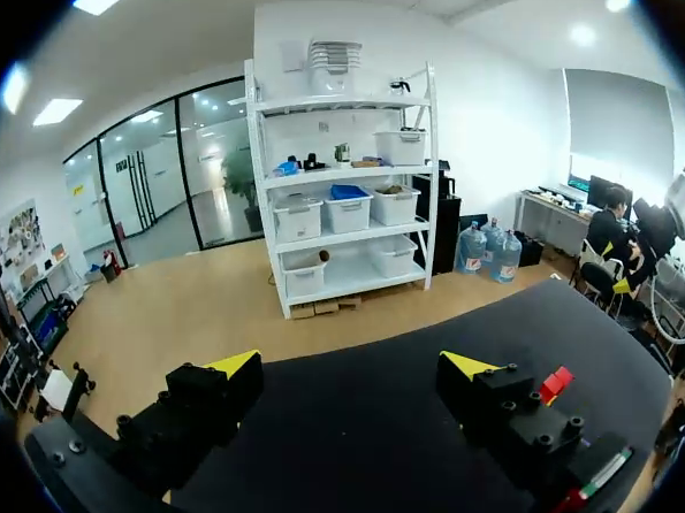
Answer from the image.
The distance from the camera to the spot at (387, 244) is 1.84 metres.
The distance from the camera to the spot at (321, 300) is 1.74 metres.
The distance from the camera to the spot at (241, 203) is 2.74 metres.
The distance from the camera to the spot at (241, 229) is 2.88 metres.
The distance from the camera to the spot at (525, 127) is 1.82 metres.
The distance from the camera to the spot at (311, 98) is 1.14 metres.
